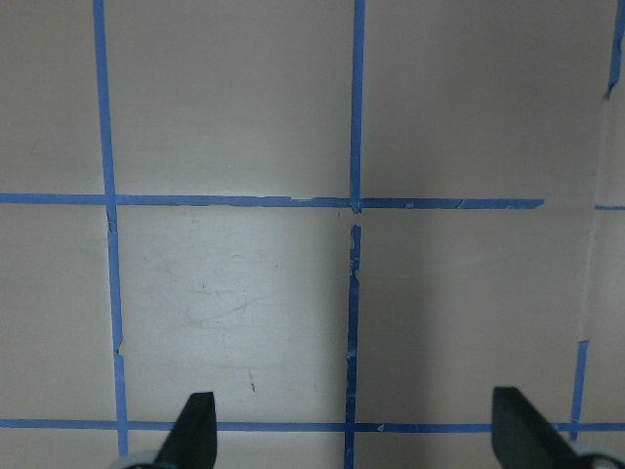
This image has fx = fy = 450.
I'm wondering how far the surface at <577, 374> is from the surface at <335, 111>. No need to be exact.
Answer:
roughly 37 cm
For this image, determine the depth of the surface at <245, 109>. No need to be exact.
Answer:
roughly 43 cm
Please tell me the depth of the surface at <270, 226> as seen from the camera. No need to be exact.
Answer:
roughly 45 cm
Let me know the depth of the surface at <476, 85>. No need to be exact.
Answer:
roughly 43 cm
